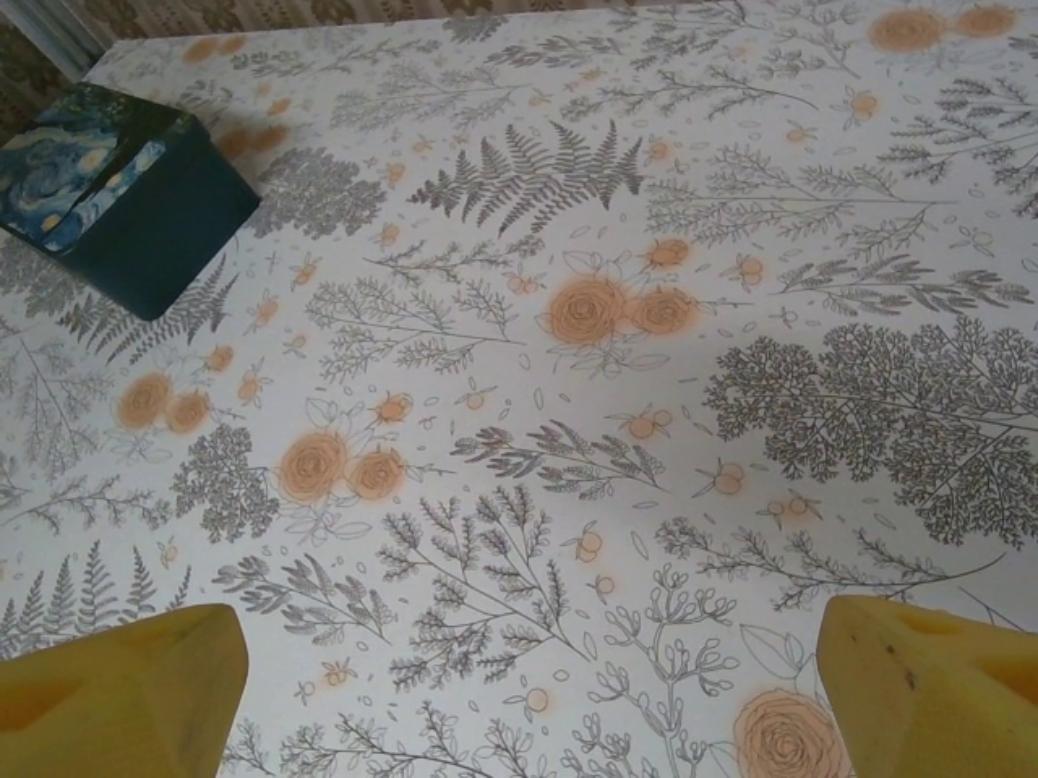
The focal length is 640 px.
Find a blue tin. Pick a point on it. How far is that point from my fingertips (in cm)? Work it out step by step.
Where the fingertips would meet: at (531, 629), depth ≈ 9.3 cm
Blue tin: at (112, 195), depth ≈ 39.4 cm
Ahead = object depth − fingertip depth = 39.4 − 9.3 = 30.1 cm
Right of the fingertips ≈ -26.0 cm
Down from the fingertips ≈ -15.7 cm
Total distance = √(ahead² + right² + down²) = √(30.1² + (-26.0)² + (-15.7)²) = 42.8 cm
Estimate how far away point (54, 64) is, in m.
0.707
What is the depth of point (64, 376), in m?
0.442
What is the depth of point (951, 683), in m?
0.066
